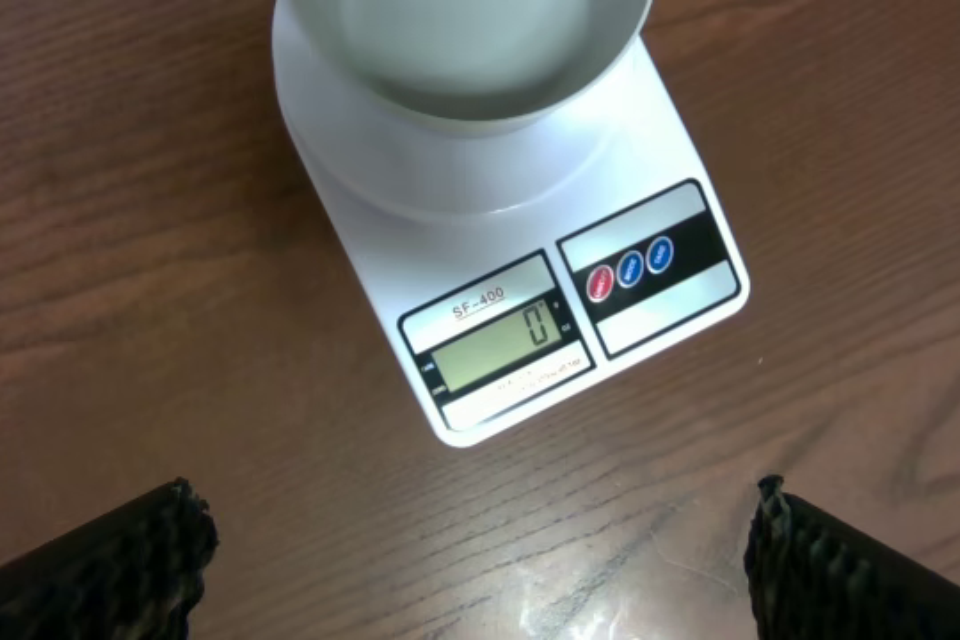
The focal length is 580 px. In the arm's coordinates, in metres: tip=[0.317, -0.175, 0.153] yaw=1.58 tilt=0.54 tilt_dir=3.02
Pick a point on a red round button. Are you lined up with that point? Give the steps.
Red round button: at (600, 283)
Where the gripper would land: (455, 430)
Gap right in the picture ≈ 0.060 m
Gap up in the picture ≈ 0.061 m
Picture right, in the arm's axes = (cos(yaw), sin(yaw)) = (cos(1.58), sin(1.58)) = (-0.009, 1.000)
Picture up, in the arm's axes = (-sin(yaw), cos(yaw)) = (-1.000, -0.009)
Move = gap right × picture right + gap up × picture up = 0.060 × (-0.009, 1.000) + 0.061 × (-1.000, -0.009) = (-0.062, 0.059) m
Target = tip + move = (0.317, -0.175) + (-0.062, 0.059) = (0.255, -0.116) m
Length of the move = √((-0.062)² + 0.059²) = 0.086 m
Lined up (within 0.02 m)? 0.086 ≥ 0.02, so no
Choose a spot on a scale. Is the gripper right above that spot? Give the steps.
Scale: at (537, 239)
Where the gripper would land: (455, 430)
Gap right in the picture ≈ 0.032 m
Gap up in the picture ≈ 0.079 m
Picture right, in the arm's axes = (cos(yaw), sin(yaw)) = (cos(1.58), sin(1.58)) = (-0.009, 1.000)
Picture up, in the arm's axes = (-sin(yaw), cos(yaw)) = (-1.000, -0.009)
Move = gap right × picture right + gap up × picture up = 0.032 × (-0.009, 1.000) + 0.079 × (-1.000, -0.009) = (-0.079, 0.031) m
Target = tip + move = (0.317, -0.175) + (-0.079, 0.031) = (0.238, -0.144) m
Length of the move = √((-0.079)² + 0.031²) = 0.085 m
Lined up (within 0.02 m)? 0.085 ≥ 0.02, so no
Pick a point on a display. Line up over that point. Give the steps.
Display: at (521, 335)
Where the gripper would land: (455, 430)
Gap right in the picture ≈ 0.026 m
Gap up in the picture ≈ 0.040 m
Picture right, in the arm's axes = (cos(yaw), sin(yaw)) = (cos(1.58), sin(1.58)) = (-0.009, 1.000)
Picture up, in the arm's axes = (-sin(yaw), cos(yaw)) = (-1.000, -0.009)
Move = gap right × picture right + gap up × picture up = 0.026 × (-0.009, 1.000) + 0.040 × (-1.000, -0.009) = (-0.040, 0.026) m
Target = tip + move = (0.317, -0.175) + (-0.040, 0.026) = (0.277, -0.149) m
Length of the move = √((-0.040)² + 0.026²) = 0.048 m
Lined up already (within 0.02 m)? 0.048 ≥ 0.02, so no
